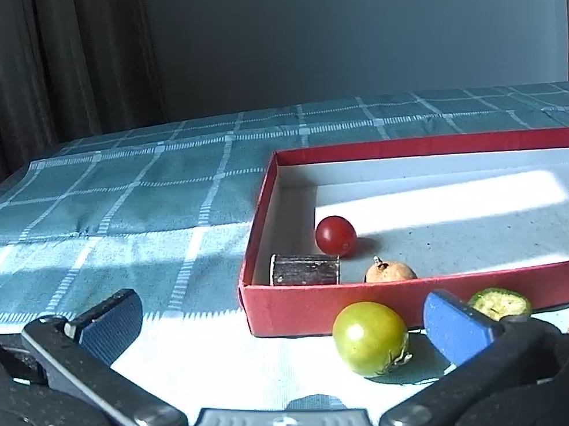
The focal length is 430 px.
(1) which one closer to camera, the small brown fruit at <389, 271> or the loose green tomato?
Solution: the loose green tomato
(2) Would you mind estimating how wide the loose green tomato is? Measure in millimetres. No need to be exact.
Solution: 30mm
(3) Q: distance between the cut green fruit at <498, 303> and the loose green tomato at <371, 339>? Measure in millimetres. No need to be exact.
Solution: 63mm
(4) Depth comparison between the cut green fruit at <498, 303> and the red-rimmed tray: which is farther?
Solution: the red-rimmed tray
